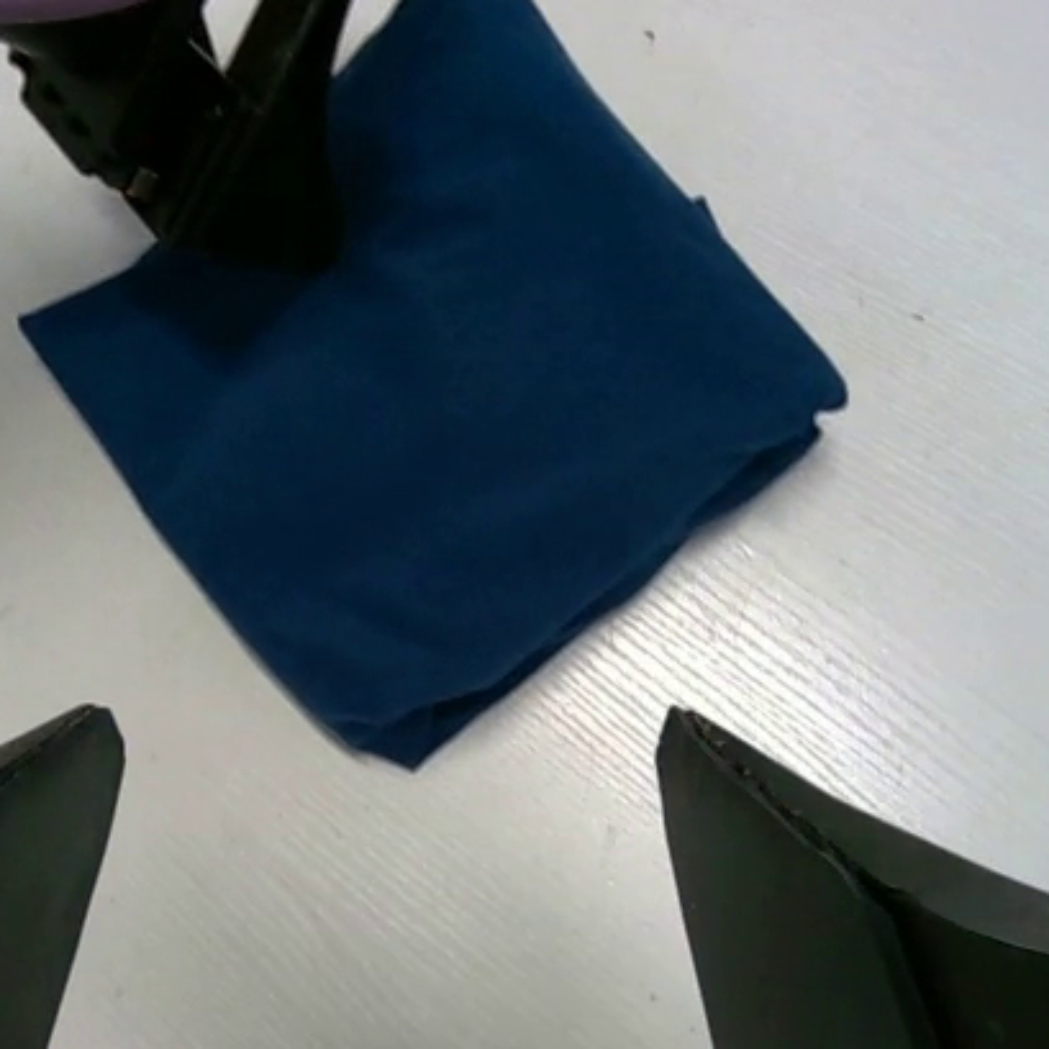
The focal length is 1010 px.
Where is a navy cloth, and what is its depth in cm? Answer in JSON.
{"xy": [419, 455], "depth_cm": 34.0}
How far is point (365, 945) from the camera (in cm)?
32.6
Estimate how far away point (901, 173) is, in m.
0.35
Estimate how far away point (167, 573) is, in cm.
36.7
